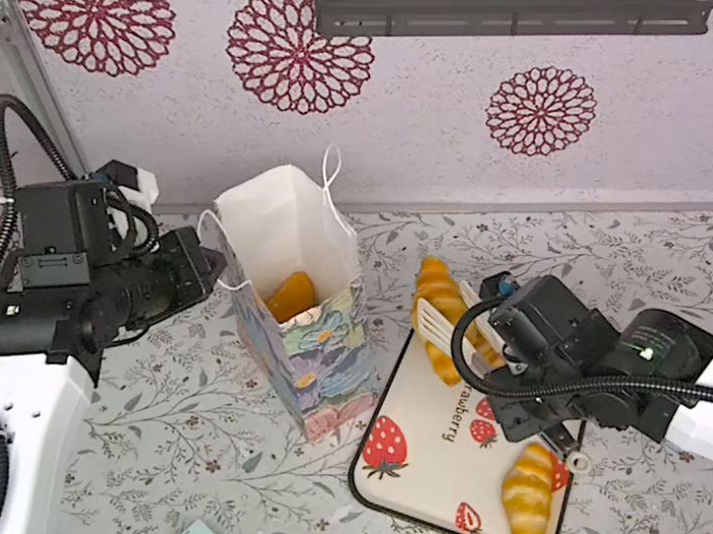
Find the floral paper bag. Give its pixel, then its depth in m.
(287, 246), 1.021 m
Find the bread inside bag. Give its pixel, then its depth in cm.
(295, 292), 104.2 cm
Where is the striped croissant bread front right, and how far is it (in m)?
(528, 486), 0.890 m
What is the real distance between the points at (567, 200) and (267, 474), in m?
0.681
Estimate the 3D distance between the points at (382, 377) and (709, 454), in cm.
58.3
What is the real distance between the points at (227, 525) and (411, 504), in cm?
22.5
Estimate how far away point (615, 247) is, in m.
1.196
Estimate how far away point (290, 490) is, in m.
0.933
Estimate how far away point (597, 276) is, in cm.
115.8
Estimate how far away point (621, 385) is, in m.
0.508
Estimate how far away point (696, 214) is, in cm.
124.1
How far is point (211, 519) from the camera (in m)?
0.911
